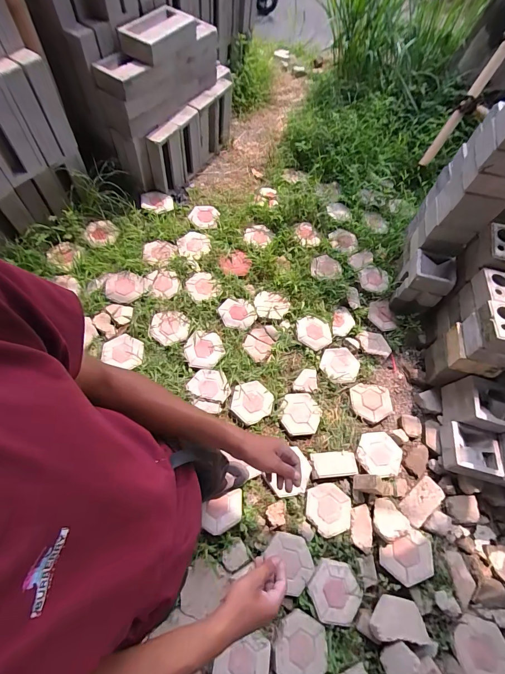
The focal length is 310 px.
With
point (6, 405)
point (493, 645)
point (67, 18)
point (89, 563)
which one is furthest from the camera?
point (67, 18)

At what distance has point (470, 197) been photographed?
55.36 inches

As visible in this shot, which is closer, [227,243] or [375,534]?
[375,534]

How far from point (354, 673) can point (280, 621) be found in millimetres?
305

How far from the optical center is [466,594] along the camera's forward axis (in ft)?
4.149

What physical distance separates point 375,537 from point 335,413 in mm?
540

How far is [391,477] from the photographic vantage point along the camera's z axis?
4.650ft

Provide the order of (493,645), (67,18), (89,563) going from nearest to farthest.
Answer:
(89,563) → (493,645) → (67,18)

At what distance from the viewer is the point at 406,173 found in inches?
91.18

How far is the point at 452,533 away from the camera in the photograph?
1.363 m

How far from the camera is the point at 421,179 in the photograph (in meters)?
2.255

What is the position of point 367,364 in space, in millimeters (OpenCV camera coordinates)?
(617, 146, 1678)

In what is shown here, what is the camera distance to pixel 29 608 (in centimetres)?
19.4

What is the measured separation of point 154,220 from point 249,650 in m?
2.051

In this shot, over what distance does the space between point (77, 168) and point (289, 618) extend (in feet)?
7.391

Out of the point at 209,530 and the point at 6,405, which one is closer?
the point at 6,405

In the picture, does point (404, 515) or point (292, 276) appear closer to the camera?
point (404, 515)

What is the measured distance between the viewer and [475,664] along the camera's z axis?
116.8 cm

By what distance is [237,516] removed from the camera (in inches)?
51.01

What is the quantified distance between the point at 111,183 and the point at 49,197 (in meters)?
0.308

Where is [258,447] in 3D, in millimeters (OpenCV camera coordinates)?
(10, 183, 518)

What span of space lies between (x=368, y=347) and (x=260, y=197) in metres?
1.186

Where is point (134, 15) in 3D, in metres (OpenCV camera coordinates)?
(-0.534, -1.455, 1.411)
